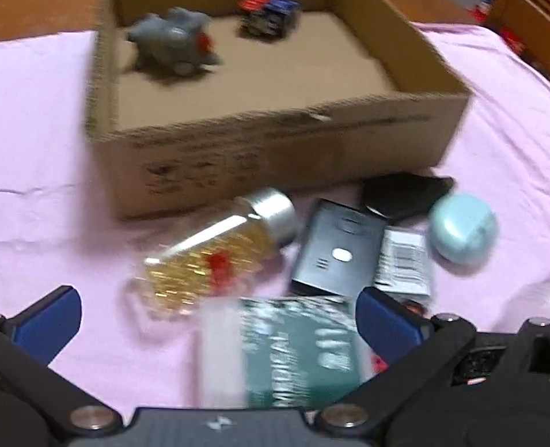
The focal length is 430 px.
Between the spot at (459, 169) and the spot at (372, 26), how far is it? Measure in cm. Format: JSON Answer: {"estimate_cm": 15.7}
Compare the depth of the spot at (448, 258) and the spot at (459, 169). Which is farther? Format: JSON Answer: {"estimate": "spot at (459, 169)"}
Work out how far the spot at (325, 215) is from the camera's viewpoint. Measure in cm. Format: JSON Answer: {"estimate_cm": 26.4}
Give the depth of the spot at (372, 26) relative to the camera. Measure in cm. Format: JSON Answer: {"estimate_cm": 36.7}
